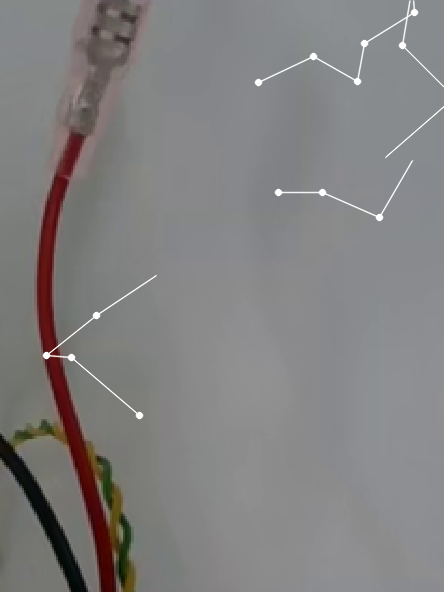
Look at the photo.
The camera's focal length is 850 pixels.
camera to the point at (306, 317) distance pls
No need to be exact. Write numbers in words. Fourteen centimetres.
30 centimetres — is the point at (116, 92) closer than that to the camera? Yes.
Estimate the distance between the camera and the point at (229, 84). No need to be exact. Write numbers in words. Thirteen centimetres.
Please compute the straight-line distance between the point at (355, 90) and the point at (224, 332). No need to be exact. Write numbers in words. Four centimetres.
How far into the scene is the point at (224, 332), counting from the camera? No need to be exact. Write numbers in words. Fourteen centimetres.
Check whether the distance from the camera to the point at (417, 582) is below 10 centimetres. No.
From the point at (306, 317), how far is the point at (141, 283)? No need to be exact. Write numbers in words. Three centimetres.
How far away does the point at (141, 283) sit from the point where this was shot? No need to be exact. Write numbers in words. Fourteen centimetres.
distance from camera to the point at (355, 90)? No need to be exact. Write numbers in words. Thirteen centimetres.
